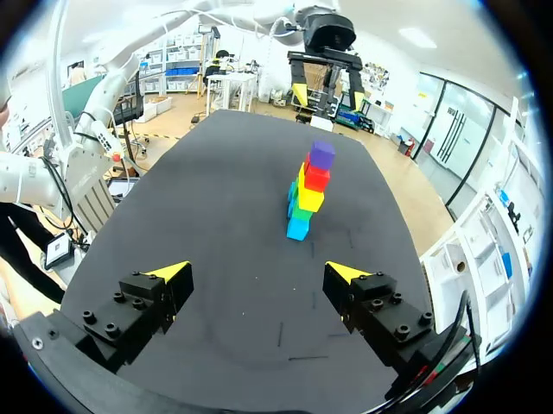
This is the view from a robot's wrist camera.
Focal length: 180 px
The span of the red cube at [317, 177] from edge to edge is 1.3 inches.
